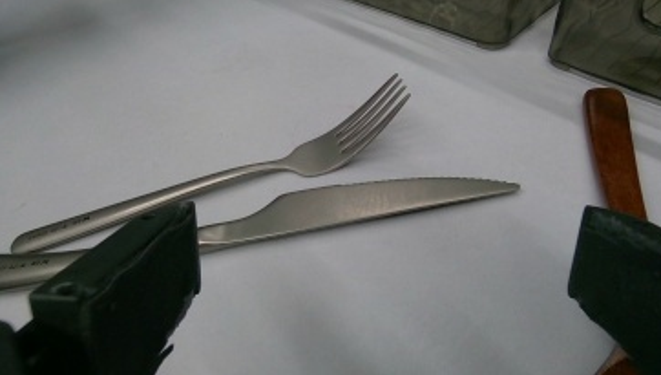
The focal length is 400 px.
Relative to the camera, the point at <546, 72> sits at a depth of 7.6 in.
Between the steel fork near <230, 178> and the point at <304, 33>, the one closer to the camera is the steel fork near <230, 178>.
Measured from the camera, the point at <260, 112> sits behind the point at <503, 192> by 2.6 in.
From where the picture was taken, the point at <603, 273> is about 2.8 in away.
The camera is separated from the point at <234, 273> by 6.2 in.
